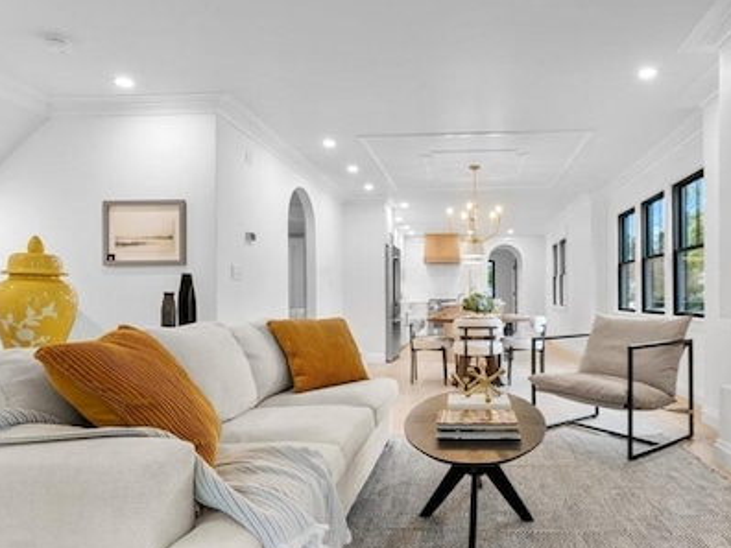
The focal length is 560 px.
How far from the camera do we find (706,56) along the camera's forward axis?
11.0ft

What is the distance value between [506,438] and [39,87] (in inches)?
166

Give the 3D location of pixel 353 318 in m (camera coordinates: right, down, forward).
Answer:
(-0.14, 0.69, 8.62)

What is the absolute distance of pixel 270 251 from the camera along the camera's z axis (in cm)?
566

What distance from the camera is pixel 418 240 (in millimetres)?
13726

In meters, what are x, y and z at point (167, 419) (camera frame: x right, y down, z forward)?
(-0.58, 0.44, 1.74)

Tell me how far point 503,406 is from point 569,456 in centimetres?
110

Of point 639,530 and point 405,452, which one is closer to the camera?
point 639,530

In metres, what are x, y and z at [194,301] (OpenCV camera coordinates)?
(-1.28, 0.22, 4.50)

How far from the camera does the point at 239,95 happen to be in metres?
4.46

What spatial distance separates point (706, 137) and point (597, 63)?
47.9 inches

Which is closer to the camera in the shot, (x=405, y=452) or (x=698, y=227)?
(x=405, y=452)

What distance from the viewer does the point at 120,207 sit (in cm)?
467

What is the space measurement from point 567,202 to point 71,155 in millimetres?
6945

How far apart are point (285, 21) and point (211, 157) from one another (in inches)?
63.7

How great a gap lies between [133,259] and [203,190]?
77 centimetres

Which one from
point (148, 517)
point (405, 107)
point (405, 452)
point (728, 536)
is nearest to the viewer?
point (148, 517)

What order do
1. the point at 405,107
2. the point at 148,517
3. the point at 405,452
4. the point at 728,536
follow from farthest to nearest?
the point at 405,107 → the point at 405,452 → the point at 728,536 → the point at 148,517

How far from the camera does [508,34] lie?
10.5 ft

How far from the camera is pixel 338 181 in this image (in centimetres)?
753

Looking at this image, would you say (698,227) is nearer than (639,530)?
No

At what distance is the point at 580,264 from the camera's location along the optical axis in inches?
346

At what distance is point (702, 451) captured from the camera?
325 centimetres
